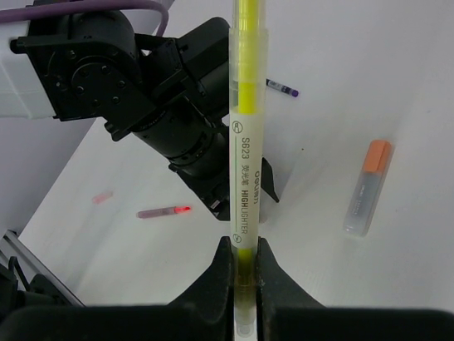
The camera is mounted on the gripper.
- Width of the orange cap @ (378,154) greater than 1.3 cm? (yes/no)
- yes
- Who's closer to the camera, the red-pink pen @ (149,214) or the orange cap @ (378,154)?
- the orange cap
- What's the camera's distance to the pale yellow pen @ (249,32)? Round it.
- 8 cm
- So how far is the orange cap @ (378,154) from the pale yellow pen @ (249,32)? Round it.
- 33 cm
